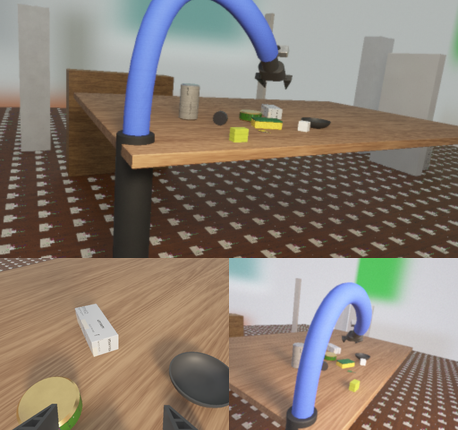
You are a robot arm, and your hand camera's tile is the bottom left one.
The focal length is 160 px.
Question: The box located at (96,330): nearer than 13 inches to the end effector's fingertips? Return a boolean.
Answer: True

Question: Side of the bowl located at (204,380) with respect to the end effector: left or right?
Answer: right

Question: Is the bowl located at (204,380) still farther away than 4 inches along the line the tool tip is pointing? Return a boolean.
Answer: True

